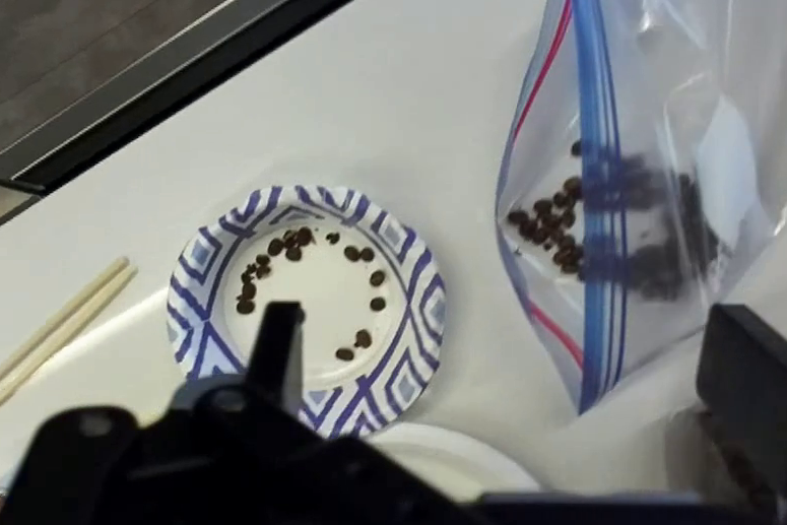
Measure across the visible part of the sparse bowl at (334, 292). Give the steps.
Physical size ≈ 14.5 cm
Edges: (185, 246), (438, 353)
Size in the image = √((438 − 185)² + (353 − 246)²) = 275 px
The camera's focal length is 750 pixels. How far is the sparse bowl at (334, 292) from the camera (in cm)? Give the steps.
Depth = focal length × physical size ÷ size in the image = 750 × 14.5 ÷ 275 = 39.5 cm
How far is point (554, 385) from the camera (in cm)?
44.4
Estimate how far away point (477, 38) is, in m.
0.393
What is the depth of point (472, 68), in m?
0.397
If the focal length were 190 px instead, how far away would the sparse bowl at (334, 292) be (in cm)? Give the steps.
Depth = focal length × physical size ÷ size in the image = 190 × 14.5 ÷ 275 = 10.0 cm
